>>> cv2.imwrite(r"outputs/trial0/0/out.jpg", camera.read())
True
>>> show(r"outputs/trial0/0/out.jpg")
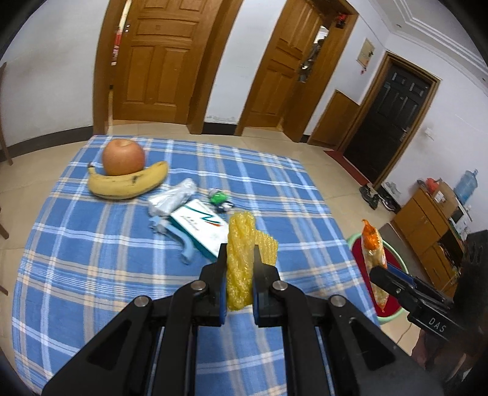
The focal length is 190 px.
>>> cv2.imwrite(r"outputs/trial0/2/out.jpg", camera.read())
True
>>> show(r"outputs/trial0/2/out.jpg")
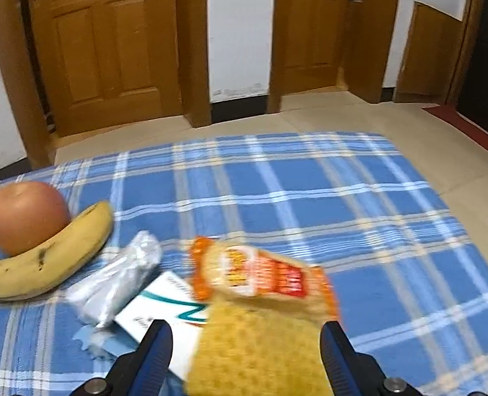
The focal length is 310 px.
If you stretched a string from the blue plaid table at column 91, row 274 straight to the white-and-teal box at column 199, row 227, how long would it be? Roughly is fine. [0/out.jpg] roughly 0.15 m
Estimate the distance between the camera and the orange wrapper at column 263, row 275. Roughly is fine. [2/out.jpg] Looks like 0.18 m.
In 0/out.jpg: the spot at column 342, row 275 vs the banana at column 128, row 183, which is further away The spot at column 342, row 275, it's more distant.
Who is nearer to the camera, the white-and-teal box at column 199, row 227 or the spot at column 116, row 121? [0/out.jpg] Should be the white-and-teal box at column 199, row 227.
